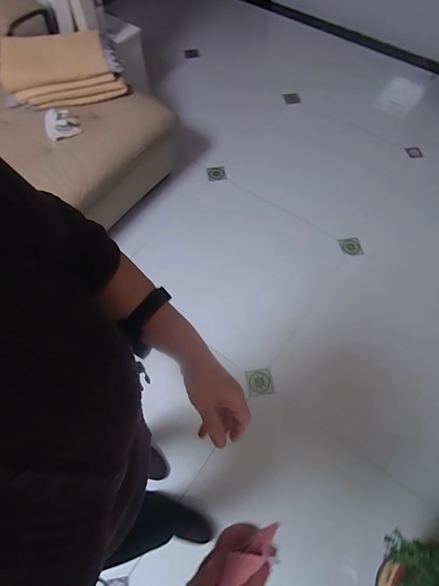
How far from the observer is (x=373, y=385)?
1718mm

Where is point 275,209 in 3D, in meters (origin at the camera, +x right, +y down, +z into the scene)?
(0.297, -0.440, 1.840)

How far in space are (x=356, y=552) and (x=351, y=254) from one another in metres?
1.250

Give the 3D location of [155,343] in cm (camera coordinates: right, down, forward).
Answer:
(-8.3, 6.6, 45.0)

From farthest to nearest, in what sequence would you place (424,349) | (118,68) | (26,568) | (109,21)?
(109,21), (424,349), (118,68), (26,568)

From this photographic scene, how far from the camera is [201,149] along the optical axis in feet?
6.021

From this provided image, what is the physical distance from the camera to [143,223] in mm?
1890

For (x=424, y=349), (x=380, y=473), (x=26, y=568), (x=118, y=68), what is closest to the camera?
(x=26, y=568)

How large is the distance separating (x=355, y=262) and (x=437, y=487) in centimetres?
97.3

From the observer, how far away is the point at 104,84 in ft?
4.855

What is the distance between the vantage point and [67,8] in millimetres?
1561

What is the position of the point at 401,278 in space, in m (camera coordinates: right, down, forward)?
(0.868, -0.069, 1.649)

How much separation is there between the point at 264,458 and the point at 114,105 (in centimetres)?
168.8

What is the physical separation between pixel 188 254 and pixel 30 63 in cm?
109.8

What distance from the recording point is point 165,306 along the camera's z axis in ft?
1.459

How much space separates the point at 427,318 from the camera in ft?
5.404

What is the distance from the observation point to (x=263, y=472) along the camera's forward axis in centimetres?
153.4

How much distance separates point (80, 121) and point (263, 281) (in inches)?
45.72

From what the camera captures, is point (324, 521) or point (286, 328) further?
point (286, 328)

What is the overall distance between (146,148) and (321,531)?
1.767 meters

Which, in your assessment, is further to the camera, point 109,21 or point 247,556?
point 109,21

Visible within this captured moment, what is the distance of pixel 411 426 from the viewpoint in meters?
1.609

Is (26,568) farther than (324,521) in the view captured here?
No
